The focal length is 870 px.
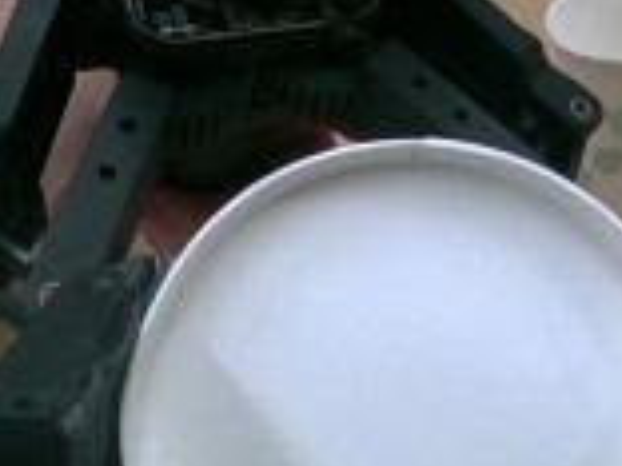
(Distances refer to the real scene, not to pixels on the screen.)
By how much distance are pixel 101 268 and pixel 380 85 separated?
3.46 inches

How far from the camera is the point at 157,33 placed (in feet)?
0.519

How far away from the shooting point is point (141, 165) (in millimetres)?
151

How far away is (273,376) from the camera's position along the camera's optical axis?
0.079 metres

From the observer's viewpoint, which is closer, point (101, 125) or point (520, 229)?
point (520, 229)

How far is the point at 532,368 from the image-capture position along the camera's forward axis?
0.078 meters

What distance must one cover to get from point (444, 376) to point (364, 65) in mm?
101

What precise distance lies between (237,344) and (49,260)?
0.071 meters

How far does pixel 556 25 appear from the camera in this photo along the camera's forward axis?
0.301 metres

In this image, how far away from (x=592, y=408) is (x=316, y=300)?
0.027 m

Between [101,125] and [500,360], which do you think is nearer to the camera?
[500,360]

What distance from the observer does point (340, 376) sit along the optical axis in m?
0.079

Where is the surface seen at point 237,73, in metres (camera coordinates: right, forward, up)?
(-0.014, 0.168, 0.030)

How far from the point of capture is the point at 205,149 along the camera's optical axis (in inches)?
6.92

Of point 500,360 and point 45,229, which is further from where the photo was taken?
point 45,229

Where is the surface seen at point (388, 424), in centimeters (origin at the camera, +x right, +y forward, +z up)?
(0.7, 7.8, -1.7)

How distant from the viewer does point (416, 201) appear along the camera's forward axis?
0.081 m

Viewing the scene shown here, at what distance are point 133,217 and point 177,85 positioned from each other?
2.9 centimetres

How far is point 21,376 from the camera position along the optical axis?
7.3 centimetres

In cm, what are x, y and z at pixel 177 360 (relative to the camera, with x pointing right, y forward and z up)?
(-1.2, 8.0, -1.2)
